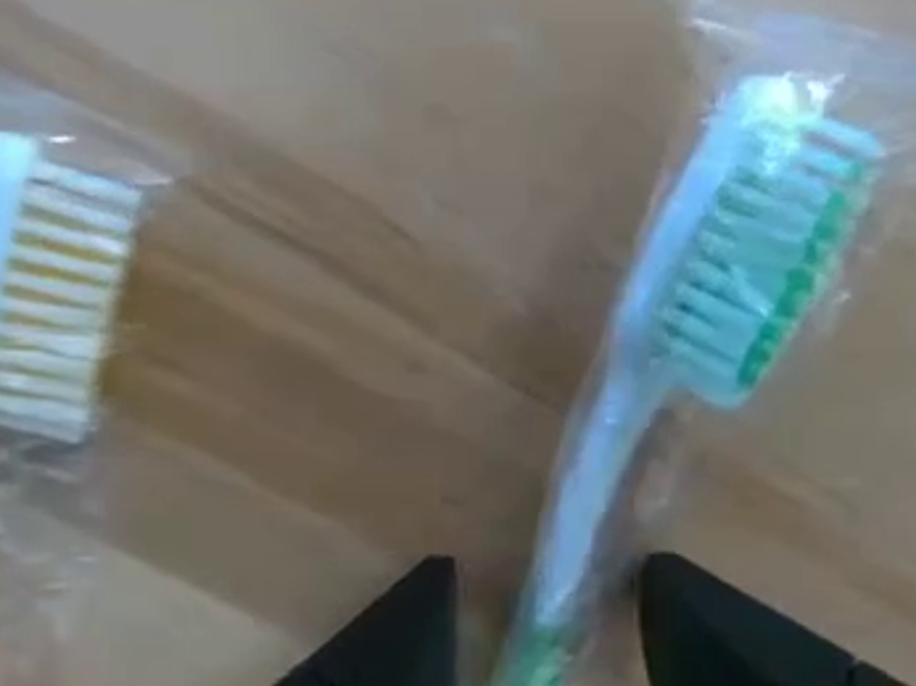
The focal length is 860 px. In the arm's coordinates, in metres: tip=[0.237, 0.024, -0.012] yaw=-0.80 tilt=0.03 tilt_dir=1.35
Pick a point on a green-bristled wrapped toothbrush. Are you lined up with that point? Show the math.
Green-bristled wrapped toothbrush: at (605, 434)
Going straight down, the gripper lands at: (564, 585)
Error right in the picture ≈ 0.005 m
Error up in the picture ≈ 0.021 m
Picture right, in the arm's axes = (cos(yaw), sin(yaw)) = (cos(-0.80), sin(-0.80)) = (0.697, -0.717)
Picture up, in the arm's axes = (-sin(yaw), cos(yaw)) = (0.717, 0.697)
Move = error right × picture right + error up × picture up = 0.005 × (0.697, -0.717) + 0.021 × (0.717, 0.697) = (0.019, 0.011) m
Goal = tip + move = (0.237, 0.024) + (0.019, 0.011) = (0.256, 0.035) m
Length of the move = √(0.019² + 0.011²) = 0.022 m
Lined up (within 0.02 m)? 0.022 ≥ 0.02, so no
